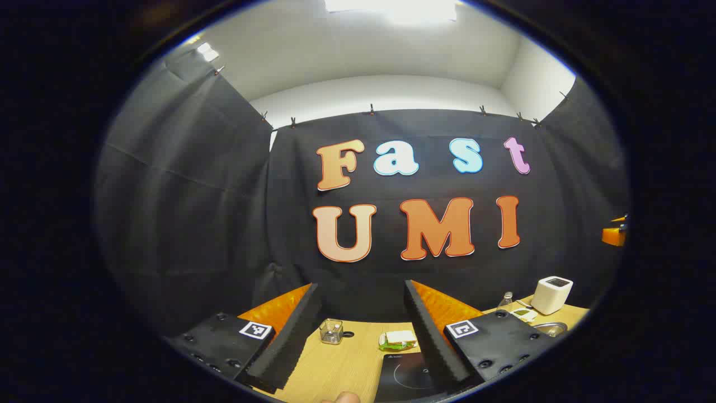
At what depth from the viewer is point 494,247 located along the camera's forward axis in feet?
2.158

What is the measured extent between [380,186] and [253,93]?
126.89 inches

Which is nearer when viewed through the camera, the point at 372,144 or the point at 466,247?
the point at 466,247

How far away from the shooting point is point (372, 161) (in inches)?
37.84

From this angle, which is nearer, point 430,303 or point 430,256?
point 430,303

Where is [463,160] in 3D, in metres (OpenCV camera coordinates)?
(0.588, -0.263, 0.834)

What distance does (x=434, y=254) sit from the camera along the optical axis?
0.738 meters

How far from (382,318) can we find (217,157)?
1170 mm

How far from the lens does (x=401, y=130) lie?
994 millimetres

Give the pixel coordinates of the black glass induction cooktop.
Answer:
[403, 376]

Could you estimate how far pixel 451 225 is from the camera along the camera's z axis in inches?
29.69

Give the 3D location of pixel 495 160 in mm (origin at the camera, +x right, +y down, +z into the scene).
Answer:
(817, -285, 785)

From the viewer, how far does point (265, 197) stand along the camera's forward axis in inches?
37.15

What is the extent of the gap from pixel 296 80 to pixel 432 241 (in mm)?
3209

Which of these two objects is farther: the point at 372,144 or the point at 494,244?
the point at 372,144

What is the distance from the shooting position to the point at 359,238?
0.851 m

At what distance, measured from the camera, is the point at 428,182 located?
84.5cm

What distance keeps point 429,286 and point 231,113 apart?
143.1 cm
